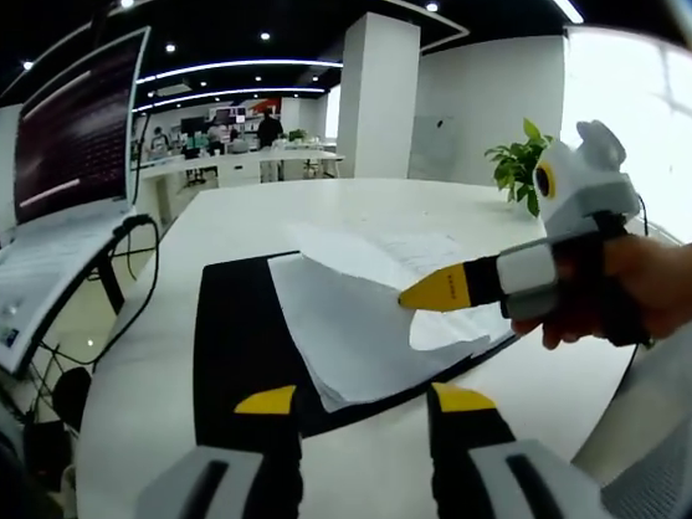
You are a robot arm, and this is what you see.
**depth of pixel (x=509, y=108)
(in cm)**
Approx. 210.3 cm

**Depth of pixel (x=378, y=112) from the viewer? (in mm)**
Approx. 2625 mm

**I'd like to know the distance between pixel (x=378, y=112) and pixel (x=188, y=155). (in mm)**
Approx. 4182 mm

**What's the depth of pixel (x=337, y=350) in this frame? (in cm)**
Approx. 25.0 cm

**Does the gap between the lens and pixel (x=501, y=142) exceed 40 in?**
Yes

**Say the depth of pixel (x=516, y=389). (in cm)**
Approx. 19.7 cm

